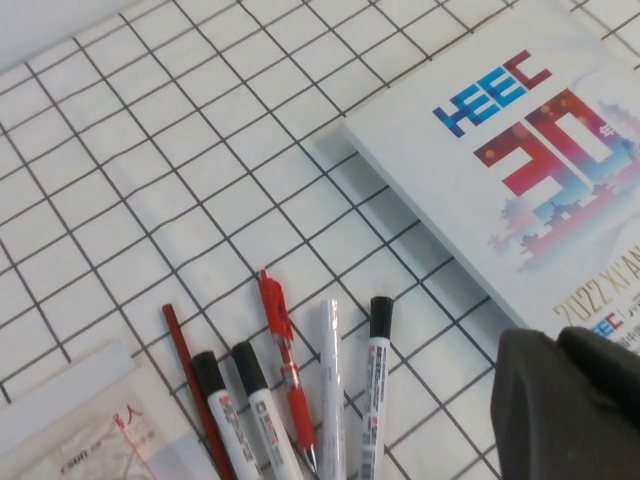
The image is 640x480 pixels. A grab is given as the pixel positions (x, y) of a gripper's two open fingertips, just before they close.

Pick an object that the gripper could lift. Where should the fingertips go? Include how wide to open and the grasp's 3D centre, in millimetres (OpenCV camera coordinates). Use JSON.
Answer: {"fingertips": [[352, 350], [404, 355]], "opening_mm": 36, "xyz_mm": [45, 73, 426]}

